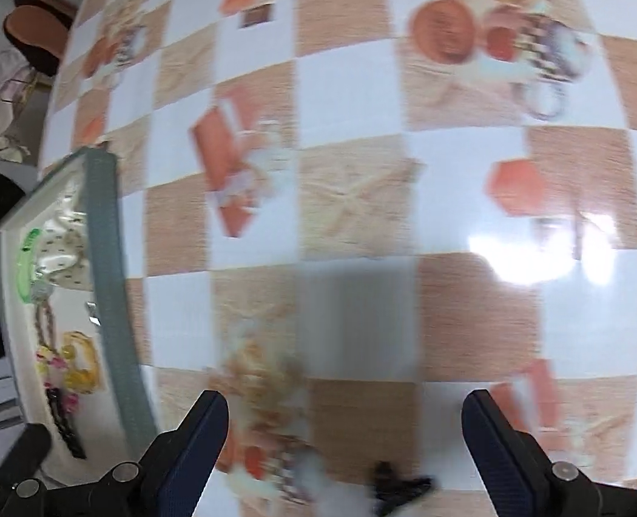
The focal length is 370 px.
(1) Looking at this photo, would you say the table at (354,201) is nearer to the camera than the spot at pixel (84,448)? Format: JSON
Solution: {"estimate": true}
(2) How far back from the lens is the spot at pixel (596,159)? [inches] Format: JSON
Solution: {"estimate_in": 6.0}
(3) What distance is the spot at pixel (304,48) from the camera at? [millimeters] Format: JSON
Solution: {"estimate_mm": 219}
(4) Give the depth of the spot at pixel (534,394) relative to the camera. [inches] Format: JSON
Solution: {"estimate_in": 6.3}
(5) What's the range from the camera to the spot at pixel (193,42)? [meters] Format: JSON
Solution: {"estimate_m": 0.257}
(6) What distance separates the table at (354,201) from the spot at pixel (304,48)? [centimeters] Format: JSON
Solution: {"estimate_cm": 11.4}
